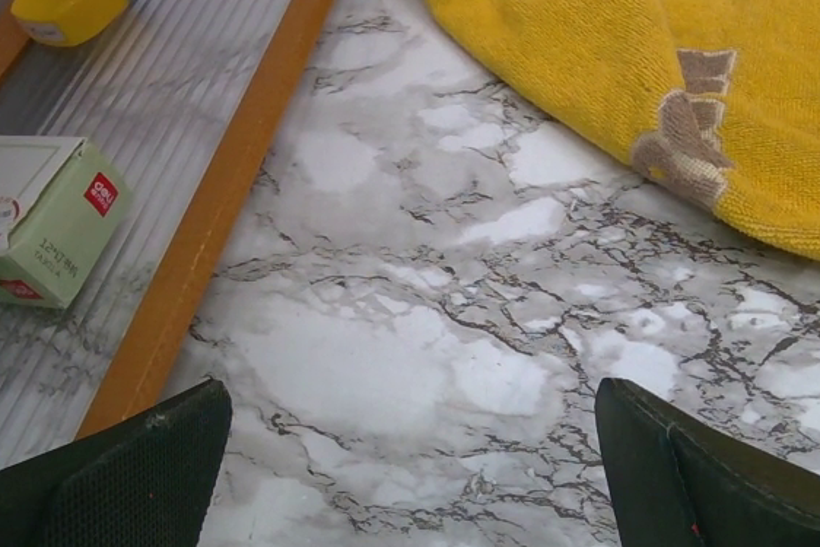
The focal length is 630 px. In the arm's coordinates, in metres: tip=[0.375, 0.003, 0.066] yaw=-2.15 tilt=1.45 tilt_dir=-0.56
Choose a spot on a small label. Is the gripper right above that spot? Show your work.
Small label: pixel (12, 285)
Going straight down, the gripper lands at: (445, 468)
Offset right in the picture ≈ -0.151 m
Offset up in the picture ≈ 0.065 m
Picture right, in the arm's axes = (cos(yaw), sin(yaw)) = (cos(-2.15), sin(-2.15)) = (-0.547, -0.837)
Picture up, in the arm's axes = (-sin(yaw), cos(yaw)) = (0.837, -0.547)
Move = offset right · picture right + offset up · picture up = -0.151 · (-0.547, -0.837) + 0.065 · (0.837, -0.547) = (0.137, 0.091) m
New position = tip + move = (0.375, 0.003) + (0.137, 0.091) = (0.512, 0.094) m
Length of the move = √(0.137² + 0.091²) = 0.164 m
Lined up (within 0.02 m)? 0.164 ≥ 0.02, so no
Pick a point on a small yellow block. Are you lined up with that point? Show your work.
Small yellow block: pixel (69, 3)
Going straight down, the gripper lands at: (445, 468)
Offset right in the picture ≈ -0.183 m
Offset up in the picture ≈ 0.238 m
Picture right, in the arm's axes = (cos(yaw), sin(yaw)) = (cos(-2.15), sin(-2.15)) = (-0.547, -0.837)
Picture up, in the arm's axes = (-sin(yaw), cos(yaw)) = (0.837, -0.547)
Move = offset right · picture right + offset up · picture up = -0.183 · (-0.547, -0.837) + 0.238 · (0.837, -0.547) = (0.299, 0.023) m
New position = tip + move = (0.375, 0.003) + (0.299, 0.023) = (0.674, 0.026) m
Length of the move = √(0.299² + 0.023²) = 0.300 m
Lined up (within 0.02 m)? 0.300 ≥ 0.02, so no
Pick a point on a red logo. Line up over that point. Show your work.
Red logo: pixel (102, 193)
Going straight down, the gripper lands at: (445, 468)
Offset right in the picture ≈ -0.125 m
Offset up in the picture ≈ 0.102 m
Picture right, in the arm's axes = (cos(yaw), sin(yaw)) = (cos(-2.15), sin(-2.15)) = (-0.547, -0.837)
Picture up, in the arm's axes = (-sin(yaw), cos(yaw)) = (0.837, -0.547)
Move = offset right · picture right + offset up · picture up = -0.125 · (-0.547, -0.837) + 0.102 · (0.837, -0.547) = (0.154, 0.049) m
New position = tip + move = (0.375, 0.003) + (0.154, 0.049) = (0.529, 0.052) m
Length of the move = √(0.154² + 0.049²) = 0.162 m
Lined up before the move (within 0.02 m)? 0.162 ≥ 0.02, so no
